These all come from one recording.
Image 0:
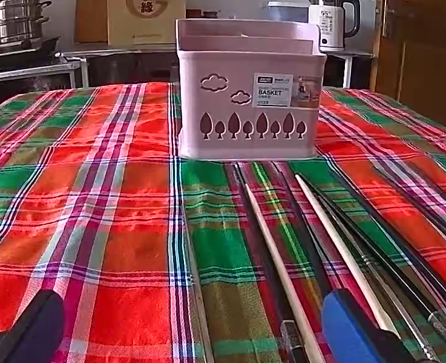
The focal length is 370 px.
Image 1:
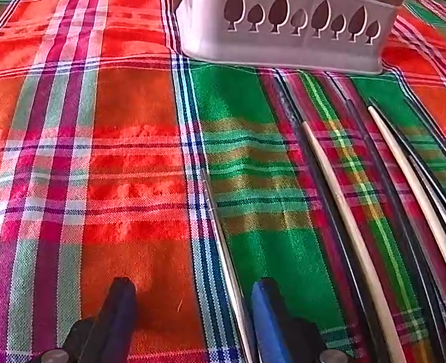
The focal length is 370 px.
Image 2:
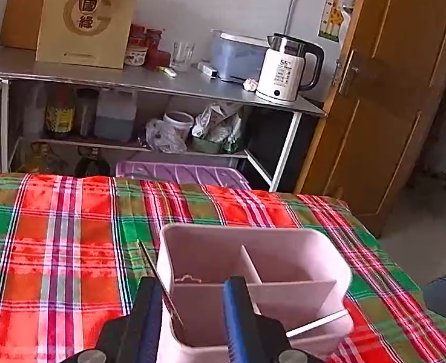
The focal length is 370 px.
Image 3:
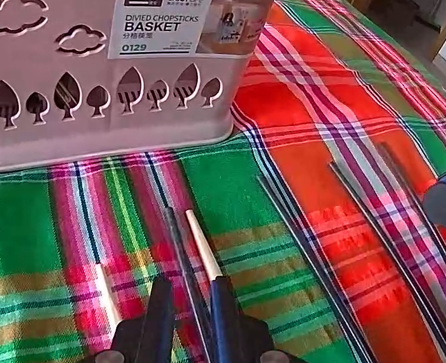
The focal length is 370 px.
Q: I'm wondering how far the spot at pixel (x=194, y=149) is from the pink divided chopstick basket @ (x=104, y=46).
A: 7.7 cm
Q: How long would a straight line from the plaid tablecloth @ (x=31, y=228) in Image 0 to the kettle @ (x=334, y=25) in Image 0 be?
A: 133.1 cm
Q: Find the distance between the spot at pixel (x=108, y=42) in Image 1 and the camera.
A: 22.0 cm
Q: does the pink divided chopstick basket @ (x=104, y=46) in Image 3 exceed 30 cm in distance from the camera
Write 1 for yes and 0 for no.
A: 0
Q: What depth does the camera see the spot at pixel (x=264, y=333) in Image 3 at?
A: 8.9 cm
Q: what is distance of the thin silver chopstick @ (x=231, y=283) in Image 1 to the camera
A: 13.1 cm
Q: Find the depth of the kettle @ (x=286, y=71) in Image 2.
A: 122.8 cm
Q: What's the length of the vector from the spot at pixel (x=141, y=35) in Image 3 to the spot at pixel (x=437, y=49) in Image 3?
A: 302.3 cm
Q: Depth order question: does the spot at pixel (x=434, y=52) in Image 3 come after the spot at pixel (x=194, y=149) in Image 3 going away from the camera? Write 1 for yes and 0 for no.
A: 1
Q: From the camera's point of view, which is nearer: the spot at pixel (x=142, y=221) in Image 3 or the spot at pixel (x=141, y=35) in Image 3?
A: the spot at pixel (x=141, y=35) in Image 3
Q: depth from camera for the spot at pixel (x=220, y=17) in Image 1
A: 20.5 cm
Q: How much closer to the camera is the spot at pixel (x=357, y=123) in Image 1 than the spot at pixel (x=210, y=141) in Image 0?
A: 17.3 cm
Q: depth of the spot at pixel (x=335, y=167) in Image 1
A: 17.6 cm
